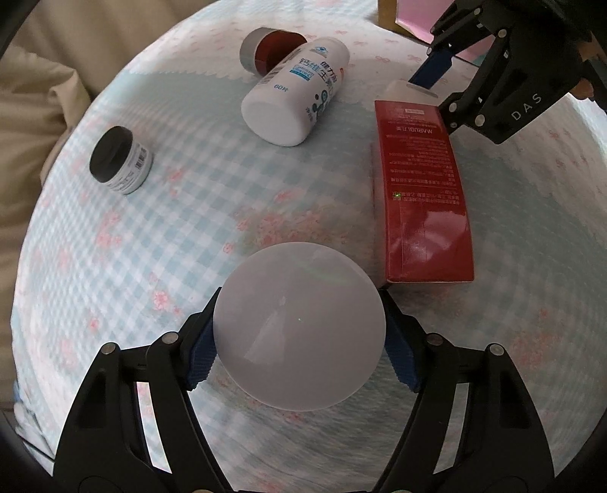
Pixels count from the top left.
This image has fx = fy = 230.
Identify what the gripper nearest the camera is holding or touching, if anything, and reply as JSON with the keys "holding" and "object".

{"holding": true, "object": "round white object"}

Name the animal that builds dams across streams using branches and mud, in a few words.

The beaver.

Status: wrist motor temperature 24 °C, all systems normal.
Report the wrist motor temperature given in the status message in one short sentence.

The wrist motor temperature is 24 °C.

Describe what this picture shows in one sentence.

A black gripper holds a round white object above a table with a floral checked cloth, where a red box, a white bottle and small jars are also seen, while another gripper reaches in from the upper right.

Check which of the point at (432, 247) and the point at (377, 284) is farther from the camera.

point at (377, 284)

which is nearer, the patterned cloth @ (170, 247) or the round white-lidded jar @ (299, 325)

round white-lidded jar

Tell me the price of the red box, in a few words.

Can't tell from the photo.

